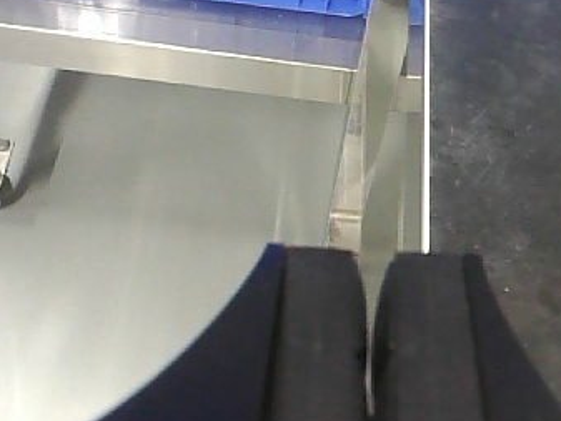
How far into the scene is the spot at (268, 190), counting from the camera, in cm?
It's roughly 120.9 cm from the lens.

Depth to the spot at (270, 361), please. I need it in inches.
Around 3.7 in.

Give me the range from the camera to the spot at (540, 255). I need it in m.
Close to 0.240 m.

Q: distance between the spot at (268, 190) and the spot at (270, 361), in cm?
Estimated: 111.5 cm.

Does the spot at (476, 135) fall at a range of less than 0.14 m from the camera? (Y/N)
N.

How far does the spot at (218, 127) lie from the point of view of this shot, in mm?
I'd estimate 1257 mm.

